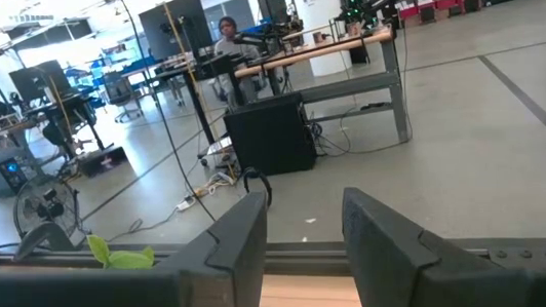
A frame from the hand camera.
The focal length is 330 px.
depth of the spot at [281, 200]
I'd estimate 236.4cm.
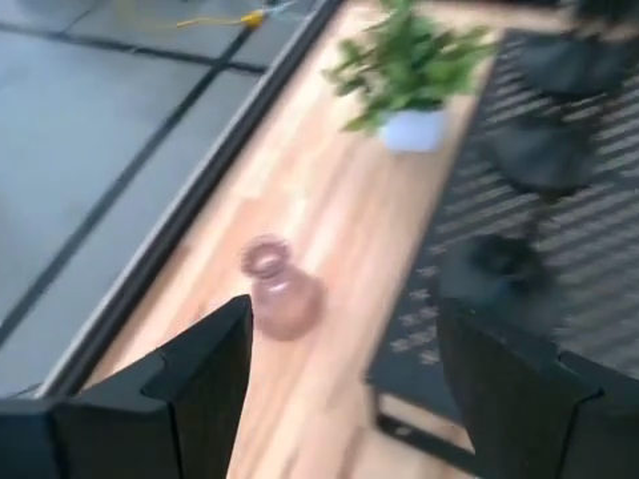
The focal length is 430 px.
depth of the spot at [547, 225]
I'd estimate 26.0cm.
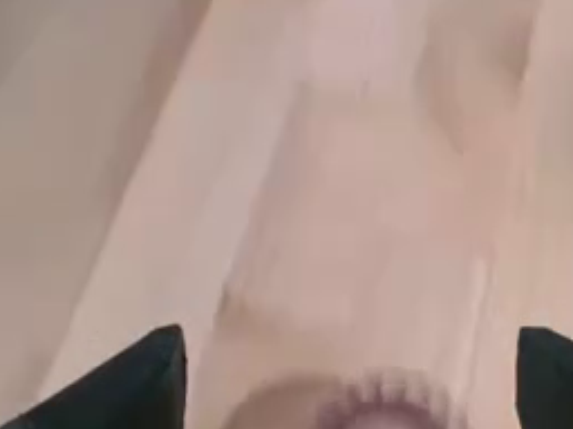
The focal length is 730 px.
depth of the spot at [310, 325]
I'd estimate 26.4cm.
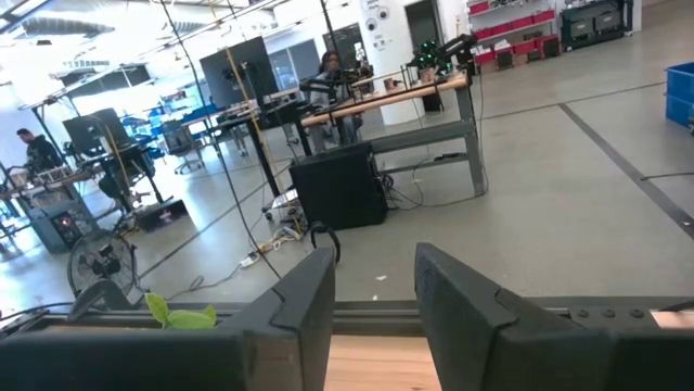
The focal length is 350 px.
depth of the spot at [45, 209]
I'd estimate 404.0cm.
